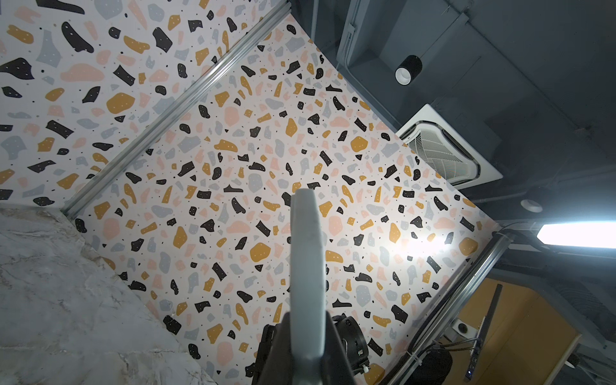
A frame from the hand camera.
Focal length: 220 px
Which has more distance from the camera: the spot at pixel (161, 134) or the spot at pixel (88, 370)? spot at pixel (161, 134)
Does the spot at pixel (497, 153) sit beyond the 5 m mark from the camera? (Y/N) N
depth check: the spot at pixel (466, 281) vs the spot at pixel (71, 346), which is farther spot at pixel (466, 281)
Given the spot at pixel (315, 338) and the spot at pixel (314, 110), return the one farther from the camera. spot at pixel (314, 110)
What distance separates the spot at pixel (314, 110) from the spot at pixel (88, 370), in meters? 0.829
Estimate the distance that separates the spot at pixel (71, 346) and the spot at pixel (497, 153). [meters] 2.982
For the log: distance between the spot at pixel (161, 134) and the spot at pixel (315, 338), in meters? 0.831
